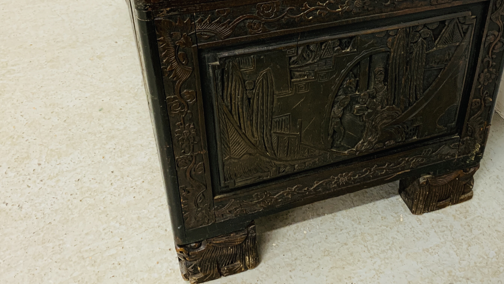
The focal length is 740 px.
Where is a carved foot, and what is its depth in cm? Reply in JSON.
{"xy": [218, 255], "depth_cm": 111.3}
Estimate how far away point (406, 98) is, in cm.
110.8
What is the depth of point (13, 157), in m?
1.338
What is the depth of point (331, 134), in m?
1.095
